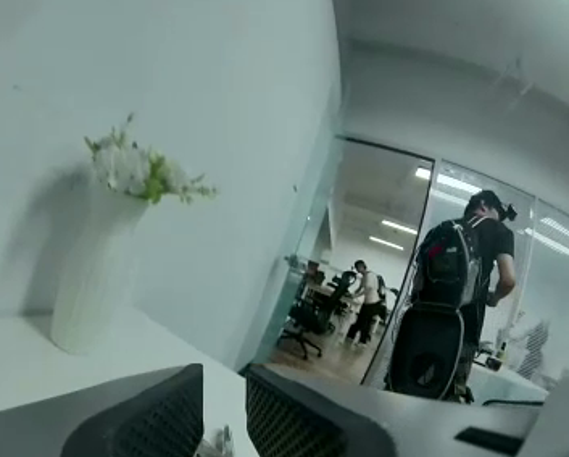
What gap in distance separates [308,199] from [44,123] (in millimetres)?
1578

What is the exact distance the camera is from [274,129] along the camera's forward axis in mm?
953

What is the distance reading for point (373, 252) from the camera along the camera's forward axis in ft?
10.322

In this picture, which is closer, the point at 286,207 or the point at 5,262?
the point at 5,262

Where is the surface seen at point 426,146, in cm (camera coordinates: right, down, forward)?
(134.4, -76.5, 220.2)

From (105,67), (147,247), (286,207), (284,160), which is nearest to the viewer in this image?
(105,67)

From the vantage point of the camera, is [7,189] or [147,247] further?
[147,247]

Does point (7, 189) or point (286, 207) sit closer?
point (7, 189)

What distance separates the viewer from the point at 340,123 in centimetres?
220.9

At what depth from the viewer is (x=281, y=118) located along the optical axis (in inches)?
38.60

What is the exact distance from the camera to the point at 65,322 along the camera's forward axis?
0.743ft

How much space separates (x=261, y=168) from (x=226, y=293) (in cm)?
52.3

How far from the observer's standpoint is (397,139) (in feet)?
7.404

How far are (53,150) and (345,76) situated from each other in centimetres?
255.7

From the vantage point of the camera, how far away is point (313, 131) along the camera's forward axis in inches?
59.77

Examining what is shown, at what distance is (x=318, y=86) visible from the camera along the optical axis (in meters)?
1.361

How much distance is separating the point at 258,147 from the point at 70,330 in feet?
2.606

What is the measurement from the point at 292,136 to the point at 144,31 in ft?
2.960

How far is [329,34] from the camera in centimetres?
134.8

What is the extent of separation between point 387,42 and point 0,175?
3.116m

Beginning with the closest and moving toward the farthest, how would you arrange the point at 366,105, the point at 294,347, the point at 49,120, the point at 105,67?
the point at 49,120, the point at 105,67, the point at 366,105, the point at 294,347

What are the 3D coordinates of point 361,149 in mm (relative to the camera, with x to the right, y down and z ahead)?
(793, -792, 2466)

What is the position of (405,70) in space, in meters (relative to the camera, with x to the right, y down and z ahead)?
(1.295, -1.599, 2.276)
